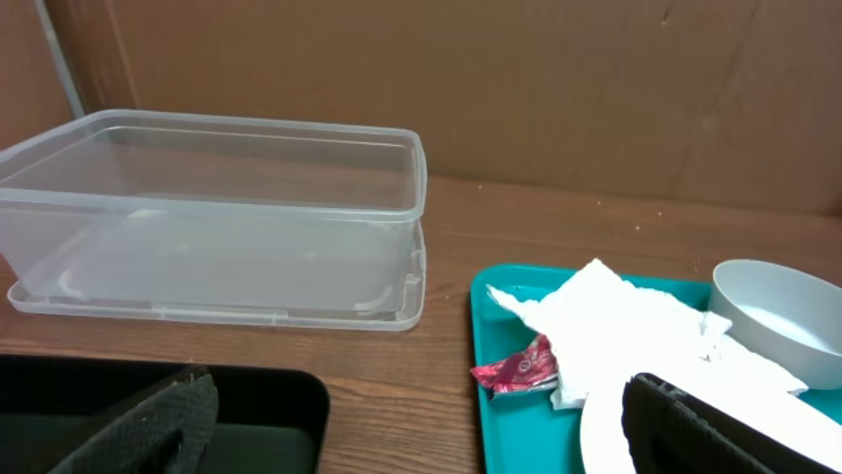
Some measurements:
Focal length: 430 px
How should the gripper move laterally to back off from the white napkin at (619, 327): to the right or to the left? Left
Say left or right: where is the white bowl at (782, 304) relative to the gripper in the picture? Right
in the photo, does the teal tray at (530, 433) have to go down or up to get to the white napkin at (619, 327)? Up
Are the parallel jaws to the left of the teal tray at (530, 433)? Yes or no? Yes
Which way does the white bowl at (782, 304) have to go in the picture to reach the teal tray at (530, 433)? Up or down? Down
